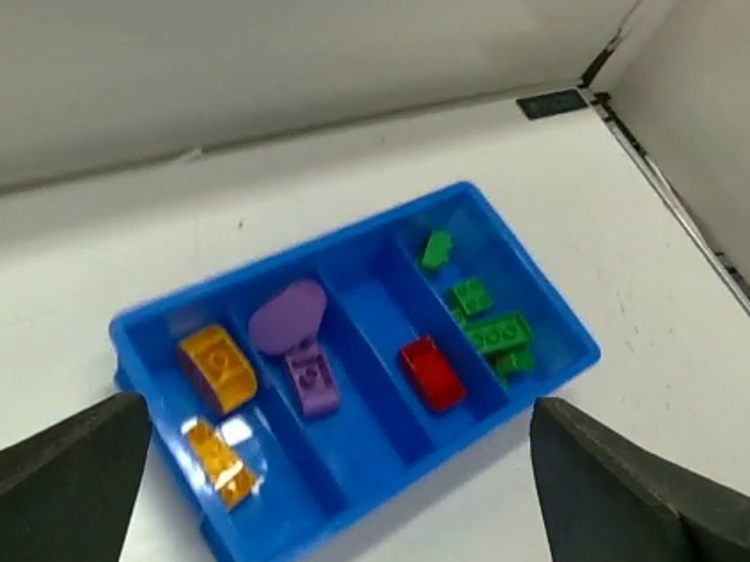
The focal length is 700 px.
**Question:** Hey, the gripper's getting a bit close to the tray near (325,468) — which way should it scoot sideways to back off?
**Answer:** right

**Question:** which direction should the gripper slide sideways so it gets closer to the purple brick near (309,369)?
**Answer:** left

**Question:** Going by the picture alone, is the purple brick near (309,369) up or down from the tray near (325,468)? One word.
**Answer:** up

